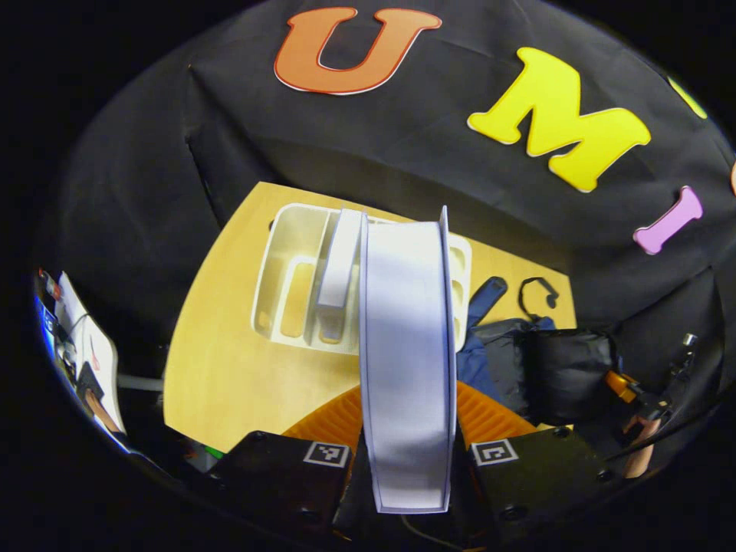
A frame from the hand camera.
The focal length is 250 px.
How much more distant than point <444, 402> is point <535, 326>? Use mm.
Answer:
374 mm.
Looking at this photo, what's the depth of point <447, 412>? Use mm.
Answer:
85 mm.
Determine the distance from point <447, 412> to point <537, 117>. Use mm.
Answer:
513 mm.
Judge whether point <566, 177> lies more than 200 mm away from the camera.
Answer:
Yes.
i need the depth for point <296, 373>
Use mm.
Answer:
418 mm.
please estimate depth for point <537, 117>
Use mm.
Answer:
267 mm.
